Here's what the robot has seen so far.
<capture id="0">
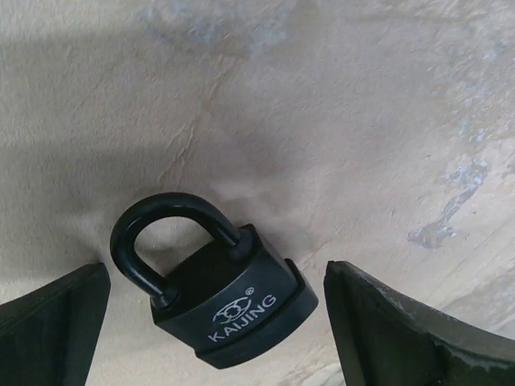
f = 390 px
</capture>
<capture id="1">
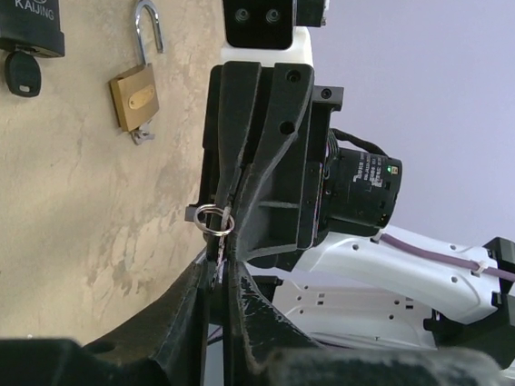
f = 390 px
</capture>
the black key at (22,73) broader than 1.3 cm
Yep
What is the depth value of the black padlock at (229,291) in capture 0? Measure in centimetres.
14.4 cm
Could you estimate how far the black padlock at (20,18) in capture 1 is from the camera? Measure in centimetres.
23.8 cm
